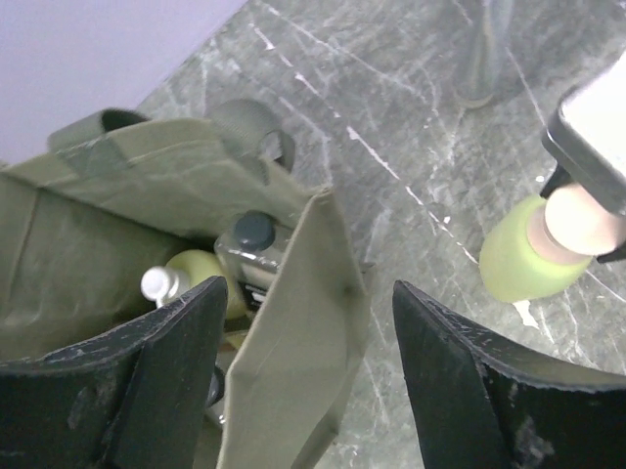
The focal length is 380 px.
camera-to-pixel (212, 82) distance - 577mm.
pixel (281, 350) to pixel (104, 271) dist - 213mm.
pixel (104, 271) distance from viewpoint - 345mm.
pixel (511, 173) depth estimate - 445mm.
sensor-to-pixel (60, 412) distance - 47mm.
